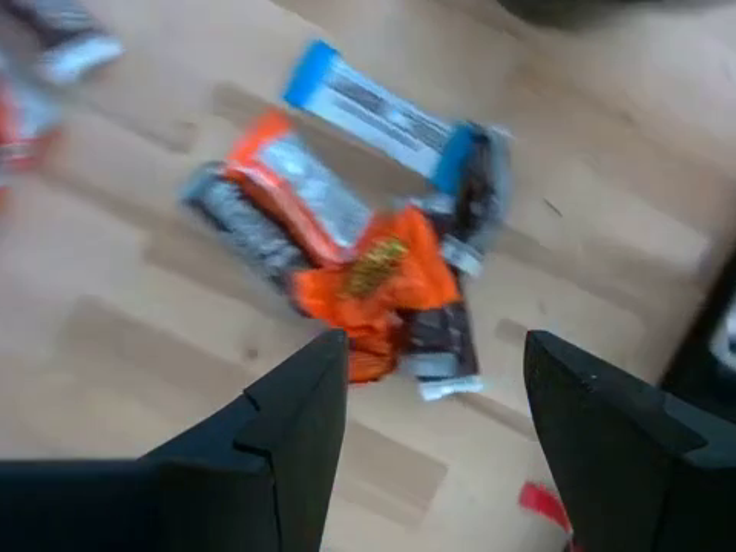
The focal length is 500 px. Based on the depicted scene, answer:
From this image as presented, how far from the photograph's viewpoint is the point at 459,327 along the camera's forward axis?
0.808 feet

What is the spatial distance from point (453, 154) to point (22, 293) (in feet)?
0.773

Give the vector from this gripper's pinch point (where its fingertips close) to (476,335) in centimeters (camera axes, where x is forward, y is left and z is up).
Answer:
(15.8, -4.0, -1.4)

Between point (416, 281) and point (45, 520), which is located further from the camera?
point (416, 281)

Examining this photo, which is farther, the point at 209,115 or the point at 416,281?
the point at 209,115

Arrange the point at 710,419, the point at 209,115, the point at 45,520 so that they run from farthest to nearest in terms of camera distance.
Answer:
the point at 209,115 > the point at 710,419 > the point at 45,520

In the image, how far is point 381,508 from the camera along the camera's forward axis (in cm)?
28.0

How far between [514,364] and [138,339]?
202 mm

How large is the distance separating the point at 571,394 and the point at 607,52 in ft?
0.755

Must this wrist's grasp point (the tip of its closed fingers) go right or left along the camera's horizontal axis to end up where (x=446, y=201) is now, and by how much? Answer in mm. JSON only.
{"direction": "right", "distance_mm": 21}

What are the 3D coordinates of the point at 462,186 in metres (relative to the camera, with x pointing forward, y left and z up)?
(0.247, -0.047, 0.045)

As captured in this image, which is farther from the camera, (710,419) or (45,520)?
(710,419)

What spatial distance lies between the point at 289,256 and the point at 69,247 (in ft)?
0.382

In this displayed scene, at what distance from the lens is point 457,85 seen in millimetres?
251

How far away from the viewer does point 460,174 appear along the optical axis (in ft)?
0.809

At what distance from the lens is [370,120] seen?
241 mm

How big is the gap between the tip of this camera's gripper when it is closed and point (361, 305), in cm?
13.5

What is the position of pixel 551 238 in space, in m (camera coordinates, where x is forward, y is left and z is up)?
(0.259, -0.098, 0.020)

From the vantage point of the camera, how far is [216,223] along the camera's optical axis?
0.827 feet

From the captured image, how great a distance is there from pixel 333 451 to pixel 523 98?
217mm

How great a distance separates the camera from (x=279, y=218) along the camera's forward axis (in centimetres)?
25.2

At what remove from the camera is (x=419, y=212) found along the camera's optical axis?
0.245 m

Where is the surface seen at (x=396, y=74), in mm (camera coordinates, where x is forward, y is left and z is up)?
(251, -15, 102)

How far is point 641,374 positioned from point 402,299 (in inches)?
5.70

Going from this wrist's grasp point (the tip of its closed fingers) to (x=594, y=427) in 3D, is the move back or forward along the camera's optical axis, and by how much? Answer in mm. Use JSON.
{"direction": "back", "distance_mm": 34}

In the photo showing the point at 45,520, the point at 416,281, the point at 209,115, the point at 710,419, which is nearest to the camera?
the point at 45,520

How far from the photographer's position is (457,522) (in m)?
0.280
